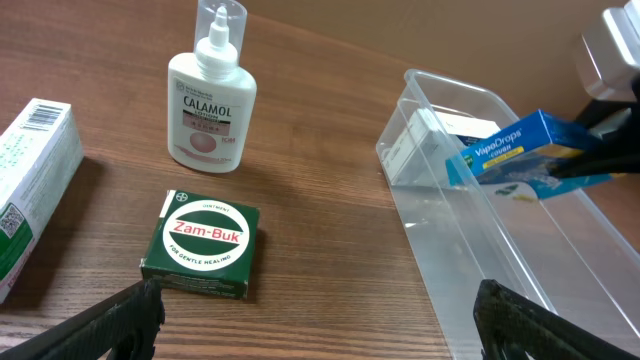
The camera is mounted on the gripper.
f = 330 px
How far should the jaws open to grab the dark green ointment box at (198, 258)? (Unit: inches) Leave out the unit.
2.5
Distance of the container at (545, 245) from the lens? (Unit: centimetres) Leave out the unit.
30.5
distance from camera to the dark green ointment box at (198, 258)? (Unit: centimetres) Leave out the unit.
20.5
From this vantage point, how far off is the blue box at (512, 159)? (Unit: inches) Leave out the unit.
9.4
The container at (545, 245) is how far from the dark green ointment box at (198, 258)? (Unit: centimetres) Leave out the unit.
30.7
